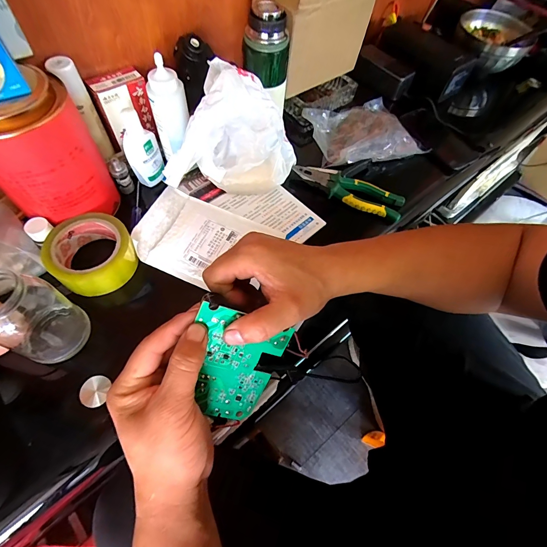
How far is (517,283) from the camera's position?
12.60 inches

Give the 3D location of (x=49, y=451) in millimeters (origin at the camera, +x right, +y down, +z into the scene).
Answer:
(-536, 425, 736)

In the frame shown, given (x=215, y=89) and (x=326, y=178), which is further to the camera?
(x=326, y=178)

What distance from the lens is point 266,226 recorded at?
1.496 ft

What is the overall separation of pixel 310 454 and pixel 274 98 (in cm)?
70.6

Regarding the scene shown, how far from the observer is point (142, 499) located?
205 mm

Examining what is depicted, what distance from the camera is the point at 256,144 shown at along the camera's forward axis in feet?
1.422

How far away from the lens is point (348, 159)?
1.668 feet

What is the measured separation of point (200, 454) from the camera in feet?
0.701

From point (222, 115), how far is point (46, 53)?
0.247 metres

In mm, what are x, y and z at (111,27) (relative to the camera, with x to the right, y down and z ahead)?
(-220, -333, 418)

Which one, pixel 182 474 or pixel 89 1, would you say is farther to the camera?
pixel 89 1

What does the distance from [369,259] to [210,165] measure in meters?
0.245

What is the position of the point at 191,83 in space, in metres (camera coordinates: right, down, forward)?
(-0.126, -0.293, 0.475)

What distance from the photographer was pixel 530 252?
304 millimetres

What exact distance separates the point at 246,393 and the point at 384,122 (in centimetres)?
51.8

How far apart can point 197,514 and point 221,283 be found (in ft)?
0.555

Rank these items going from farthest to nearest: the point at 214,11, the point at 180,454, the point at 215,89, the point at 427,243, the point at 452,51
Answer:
1. the point at 452,51
2. the point at 214,11
3. the point at 215,89
4. the point at 427,243
5. the point at 180,454

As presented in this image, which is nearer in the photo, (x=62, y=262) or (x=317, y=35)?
(x=62, y=262)

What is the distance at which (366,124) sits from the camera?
1.793 ft

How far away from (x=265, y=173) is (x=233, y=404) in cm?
34.0

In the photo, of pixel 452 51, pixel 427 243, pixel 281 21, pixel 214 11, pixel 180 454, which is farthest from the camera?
pixel 452 51

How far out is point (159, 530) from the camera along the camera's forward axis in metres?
0.199
